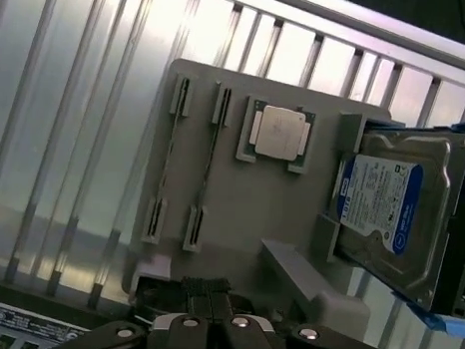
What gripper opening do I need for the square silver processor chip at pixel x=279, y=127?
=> 45 millimeters.
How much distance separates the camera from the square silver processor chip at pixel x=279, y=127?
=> 338 millimeters.
